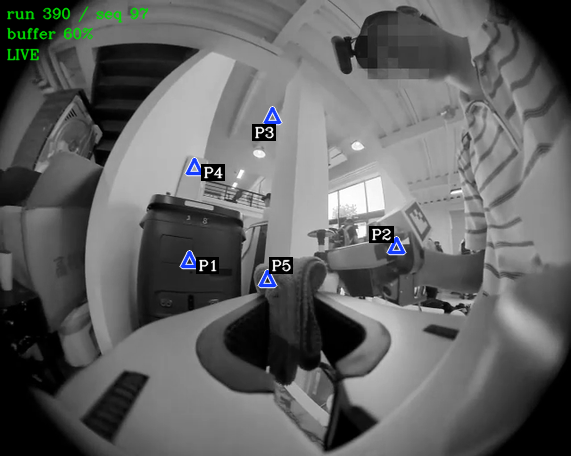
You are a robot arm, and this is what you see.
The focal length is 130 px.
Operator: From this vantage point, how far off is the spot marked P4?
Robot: 144.0cm
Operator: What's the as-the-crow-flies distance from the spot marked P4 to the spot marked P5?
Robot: 197.6cm
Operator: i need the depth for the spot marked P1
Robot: 53.8cm
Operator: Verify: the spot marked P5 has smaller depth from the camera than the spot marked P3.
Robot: yes
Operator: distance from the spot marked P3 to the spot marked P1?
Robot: 548.8cm
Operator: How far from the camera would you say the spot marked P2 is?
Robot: 15.4cm
